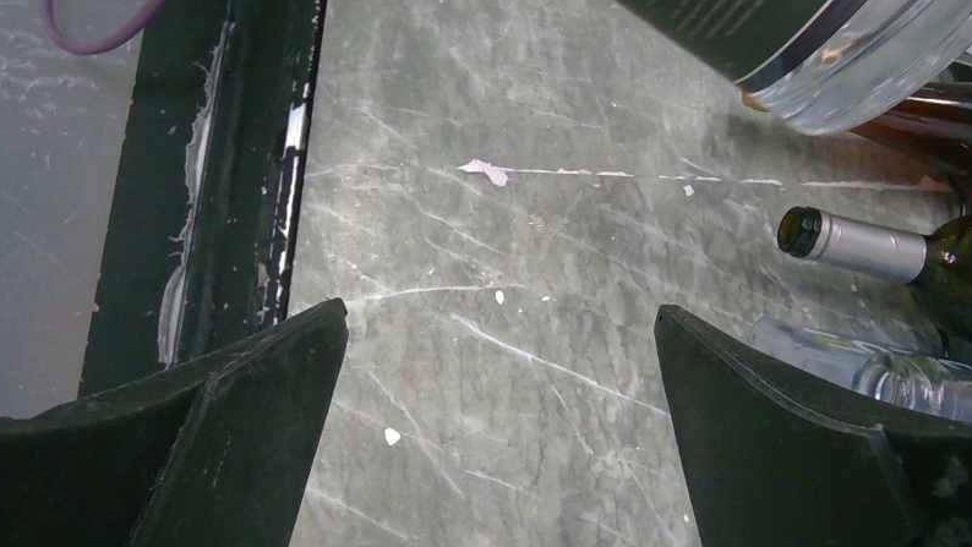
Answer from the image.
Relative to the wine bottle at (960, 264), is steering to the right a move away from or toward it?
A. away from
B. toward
B. toward
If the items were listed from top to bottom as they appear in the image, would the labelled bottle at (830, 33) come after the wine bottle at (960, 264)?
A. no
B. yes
A. no
